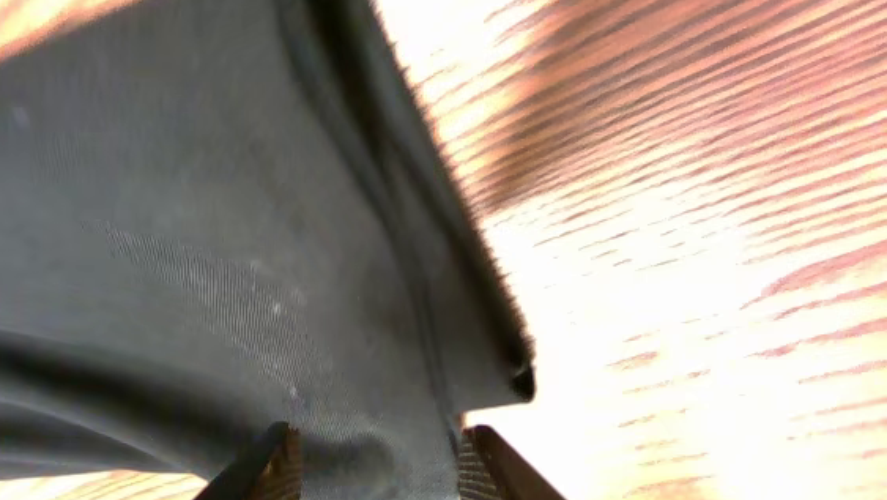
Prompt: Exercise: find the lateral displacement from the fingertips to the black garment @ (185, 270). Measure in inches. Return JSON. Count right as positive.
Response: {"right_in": -2.1}

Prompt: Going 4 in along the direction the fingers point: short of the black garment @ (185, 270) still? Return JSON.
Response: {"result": false}

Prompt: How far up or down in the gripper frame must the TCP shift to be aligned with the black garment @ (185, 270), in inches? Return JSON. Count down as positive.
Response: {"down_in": -0.4}

